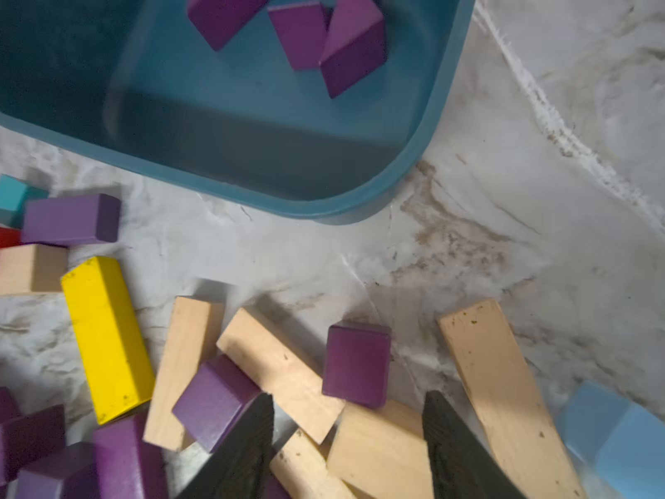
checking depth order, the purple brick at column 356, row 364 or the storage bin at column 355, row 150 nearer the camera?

purple brick

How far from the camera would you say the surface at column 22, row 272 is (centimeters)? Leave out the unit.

19.2

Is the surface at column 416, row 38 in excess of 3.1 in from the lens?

yep

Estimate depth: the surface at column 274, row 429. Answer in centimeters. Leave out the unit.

16.1

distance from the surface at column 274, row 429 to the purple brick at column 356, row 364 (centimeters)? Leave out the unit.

7.1

